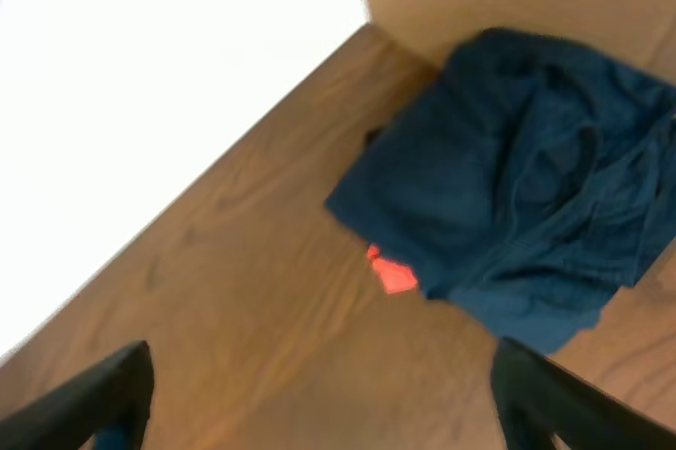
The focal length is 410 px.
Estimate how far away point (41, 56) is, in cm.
42.8
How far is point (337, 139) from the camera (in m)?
0.63
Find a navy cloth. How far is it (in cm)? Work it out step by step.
Position in the image: (525, 188)
Endpoints: (430, 297), (628, 67)
Size in pixels = √((628 - 430)² + (297 - 67)²) = 303 px
Actual size ≈ 27.2 cm
Distance = focal length × actual size / size in pixels = 410 × 27.2 / 303 = 36.8 cm
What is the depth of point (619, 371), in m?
0.42
